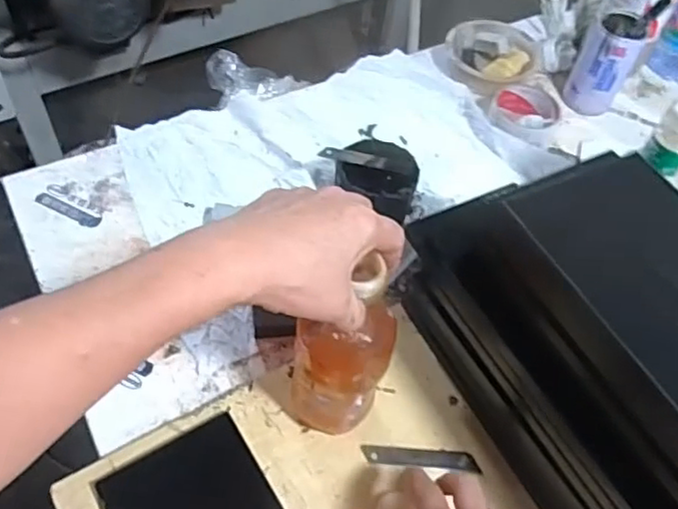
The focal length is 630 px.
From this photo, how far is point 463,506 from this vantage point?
0.428 metres

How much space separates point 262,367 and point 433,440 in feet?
0.555

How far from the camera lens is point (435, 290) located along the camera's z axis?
21.10 inches

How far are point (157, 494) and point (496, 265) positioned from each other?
446 millimetres

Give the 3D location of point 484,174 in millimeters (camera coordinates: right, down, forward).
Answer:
(176, -96, 766)

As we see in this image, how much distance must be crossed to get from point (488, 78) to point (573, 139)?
0.136m

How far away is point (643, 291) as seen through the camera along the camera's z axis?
0.393m

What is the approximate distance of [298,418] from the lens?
552 millimetres

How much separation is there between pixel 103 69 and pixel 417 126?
1.109 meters

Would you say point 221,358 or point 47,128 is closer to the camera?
point 221,358

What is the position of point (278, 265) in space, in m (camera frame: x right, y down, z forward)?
(-0.032, 0.006, 0.330)

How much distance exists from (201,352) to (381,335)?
0.720ft

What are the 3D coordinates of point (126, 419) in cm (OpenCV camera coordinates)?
(-19.0, 14.7, 55.2)

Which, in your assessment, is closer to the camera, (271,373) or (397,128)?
(271,373)

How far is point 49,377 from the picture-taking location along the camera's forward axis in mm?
263

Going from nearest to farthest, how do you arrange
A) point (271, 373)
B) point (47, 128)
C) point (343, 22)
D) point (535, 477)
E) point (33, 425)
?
point (33, 425) < point (535, 477) < point (271, 373) < point (47, 128) < point (343, 22)

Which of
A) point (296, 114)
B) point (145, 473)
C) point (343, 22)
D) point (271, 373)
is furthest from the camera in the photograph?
point (343, 22)

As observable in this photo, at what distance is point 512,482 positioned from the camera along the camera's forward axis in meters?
0.539

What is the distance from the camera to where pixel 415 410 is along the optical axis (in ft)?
1.869

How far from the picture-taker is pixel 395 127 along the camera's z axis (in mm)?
794

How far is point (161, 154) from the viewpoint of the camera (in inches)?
28.94

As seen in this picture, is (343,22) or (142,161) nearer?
(142,161)

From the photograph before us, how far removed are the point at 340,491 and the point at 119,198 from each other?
39.7 centimetres
